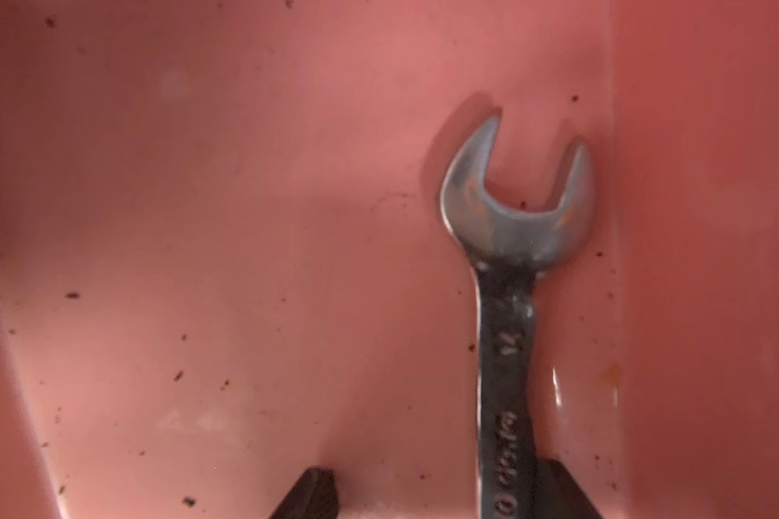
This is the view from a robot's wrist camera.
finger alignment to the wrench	Right by 1 centimeter, up by 5 centimeters
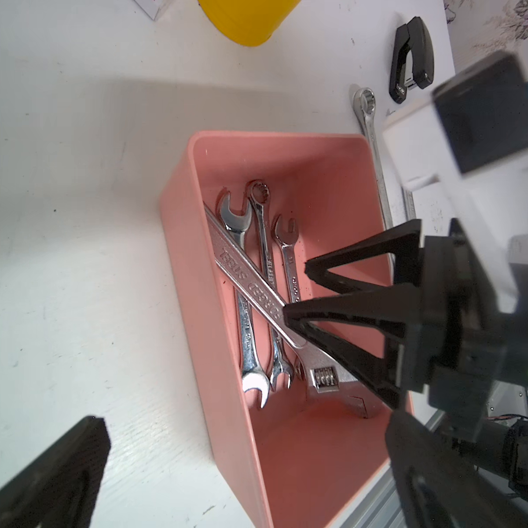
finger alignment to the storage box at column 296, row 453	Right by 4 centimeters, down by 15 centimeters
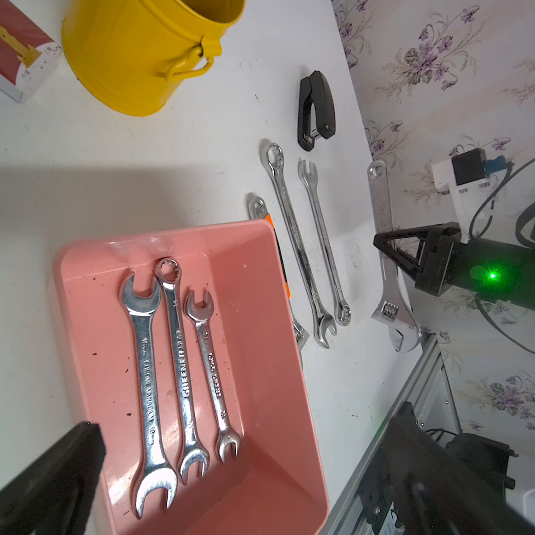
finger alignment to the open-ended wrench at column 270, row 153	Right by 3 centimeters, up by 3 centimeters
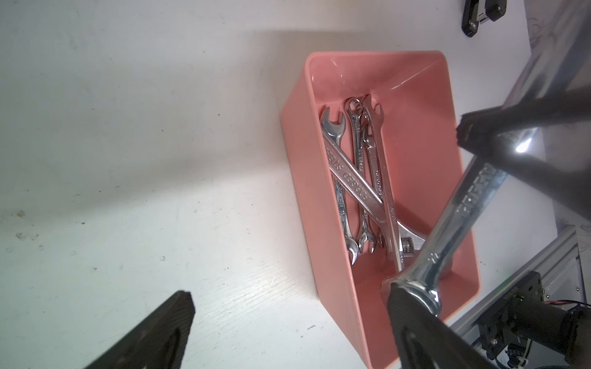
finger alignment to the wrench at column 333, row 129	Right by 5 centimeters, up by 3 centimeters
